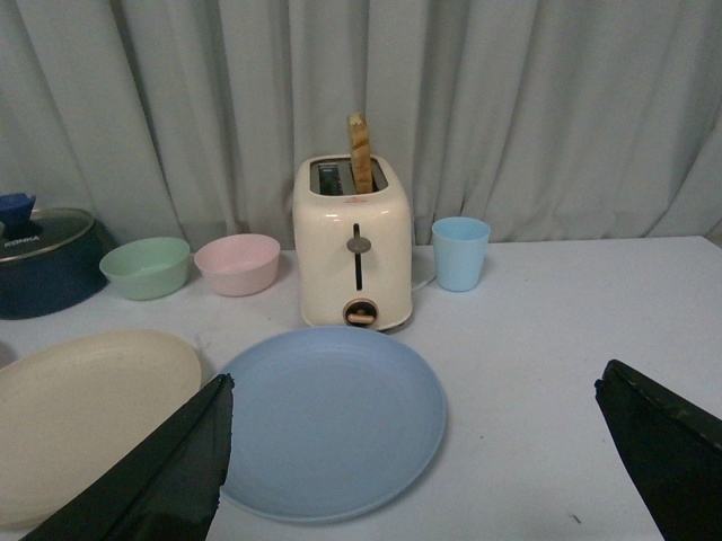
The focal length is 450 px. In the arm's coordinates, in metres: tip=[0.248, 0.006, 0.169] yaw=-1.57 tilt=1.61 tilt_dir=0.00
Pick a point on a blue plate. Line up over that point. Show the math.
Blue plate: at (328, 418)
Spot straight below the gripper: below the picture
Error right in the picture ≈ -0.047 m
Error up in the picture ≈ 0.236 m
Picture right, in the arm's axes = (cos(yaw), sin(yaw)) = (cos(-1.57), sin(-1.57)) = (0.001, -1.000)
Picture up, in the arm's axes = (-sin(yaw), cos(yaw)) = (1.000, 0.001)
Move = error right × picture right + error up × picture up = -0.047 × (0.001, -1.000) + 0.236 × (1.000, 0.001) = (0.236, 0.047) m
Goal = tip + move = (0.248, 0.006) + (0.236, 0.047) = (0.484, 0.053) m
Distance to move = √(0.236² + 0.047²) = 0.241 m
Lined up to begin with (within 0.02 m)? 0.241 ≥ 0.02, so no
